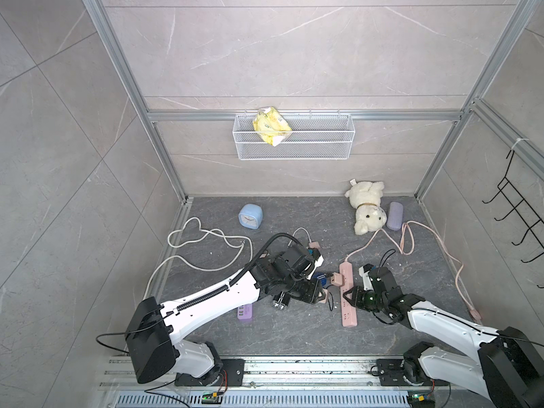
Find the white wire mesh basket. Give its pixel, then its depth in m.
(312, 137), 0.908 m
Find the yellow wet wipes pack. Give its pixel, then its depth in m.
(269, 122), 0.882 m
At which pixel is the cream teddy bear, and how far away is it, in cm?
(370, 215), 104.9 cm
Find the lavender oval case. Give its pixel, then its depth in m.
(395, 221), 1.093 m
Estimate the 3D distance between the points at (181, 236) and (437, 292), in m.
1.057
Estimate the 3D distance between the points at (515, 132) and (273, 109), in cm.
75.5
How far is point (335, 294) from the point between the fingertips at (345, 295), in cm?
4.5
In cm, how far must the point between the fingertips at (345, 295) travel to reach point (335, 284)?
5.4
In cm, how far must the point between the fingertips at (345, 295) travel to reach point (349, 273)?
8.5
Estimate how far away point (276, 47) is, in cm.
77.5
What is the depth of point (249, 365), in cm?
77.3
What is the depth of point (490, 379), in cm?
43.1
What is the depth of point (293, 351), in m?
0.795
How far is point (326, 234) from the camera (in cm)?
109.1
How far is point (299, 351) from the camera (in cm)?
79.4
